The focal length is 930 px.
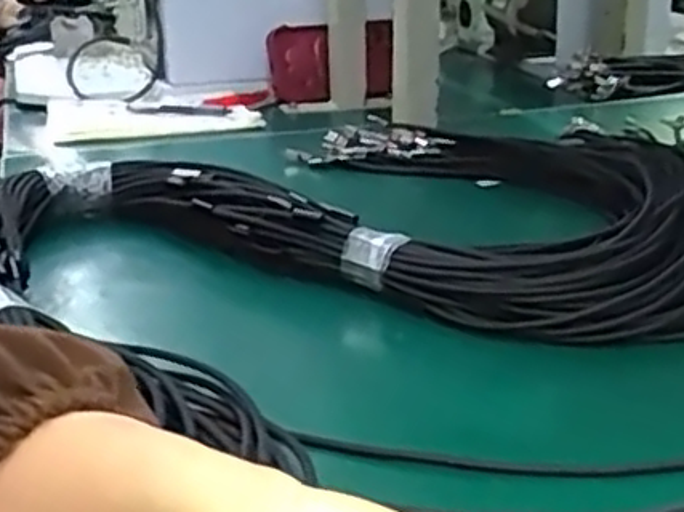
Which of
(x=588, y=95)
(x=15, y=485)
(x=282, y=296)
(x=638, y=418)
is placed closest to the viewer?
(x=15, y=485)

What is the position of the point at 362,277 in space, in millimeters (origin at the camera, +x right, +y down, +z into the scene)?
(12, 12, 523)

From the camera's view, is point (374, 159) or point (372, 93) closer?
point (374, 159)

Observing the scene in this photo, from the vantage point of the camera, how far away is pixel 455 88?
41.47 inches

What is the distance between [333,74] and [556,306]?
1.958 feet

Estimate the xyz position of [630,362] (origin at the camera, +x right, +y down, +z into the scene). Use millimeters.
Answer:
(148, 55, 473)

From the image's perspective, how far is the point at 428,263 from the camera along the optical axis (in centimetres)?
50.7

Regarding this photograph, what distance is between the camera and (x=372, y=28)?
1007 mm

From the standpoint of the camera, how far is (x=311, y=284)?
54.2cm

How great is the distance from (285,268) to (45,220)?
7.96 inches

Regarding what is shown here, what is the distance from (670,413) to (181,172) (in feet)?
1.124

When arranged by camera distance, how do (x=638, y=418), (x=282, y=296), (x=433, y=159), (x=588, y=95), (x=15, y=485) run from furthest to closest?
(x=588, y=95), (x=433, y=159), (x=282, y=296), (x=638, y=418), (x=15, y=485)

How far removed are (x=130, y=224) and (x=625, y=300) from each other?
0.324 metres

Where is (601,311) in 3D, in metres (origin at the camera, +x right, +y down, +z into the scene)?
(0.135, 0.029, 0.480)

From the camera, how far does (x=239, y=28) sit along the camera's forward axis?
1.059 metres

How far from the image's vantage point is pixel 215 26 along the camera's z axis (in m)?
1.102

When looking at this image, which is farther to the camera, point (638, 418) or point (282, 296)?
point (282, 296)

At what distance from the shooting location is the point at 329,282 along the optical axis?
1.757ft

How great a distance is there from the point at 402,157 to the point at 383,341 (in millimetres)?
270

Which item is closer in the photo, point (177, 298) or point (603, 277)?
point (603, 277)

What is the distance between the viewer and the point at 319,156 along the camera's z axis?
0.771 metres

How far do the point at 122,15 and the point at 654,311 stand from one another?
0.912m

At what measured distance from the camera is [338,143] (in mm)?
786
